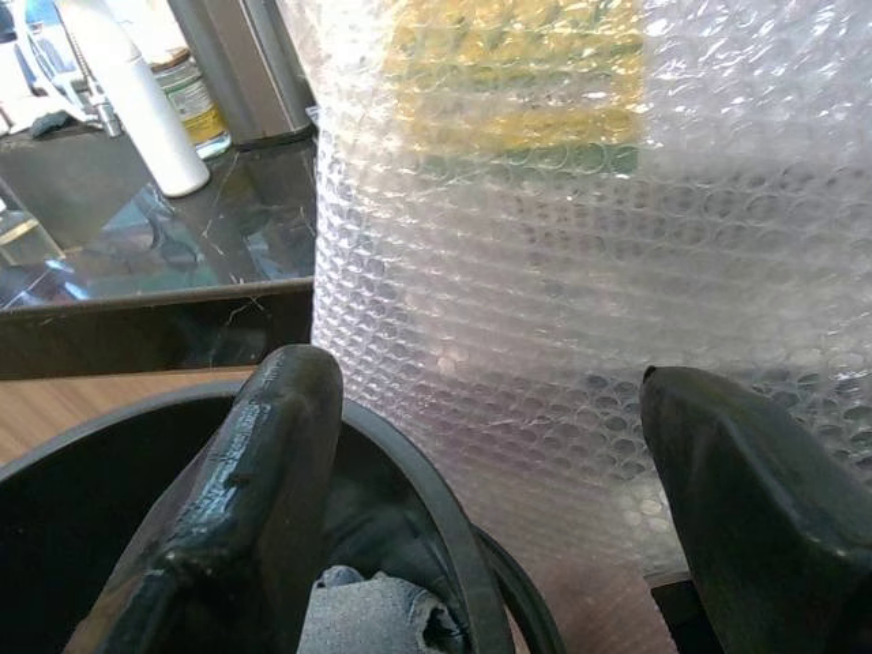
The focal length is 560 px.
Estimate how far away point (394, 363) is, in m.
0.224
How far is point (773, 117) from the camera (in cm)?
13.5
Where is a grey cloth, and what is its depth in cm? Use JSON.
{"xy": [379, 613], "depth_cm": 29.0}
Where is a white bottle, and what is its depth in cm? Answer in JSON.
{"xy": [150, 119], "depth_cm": 57.2}
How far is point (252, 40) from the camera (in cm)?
59.3
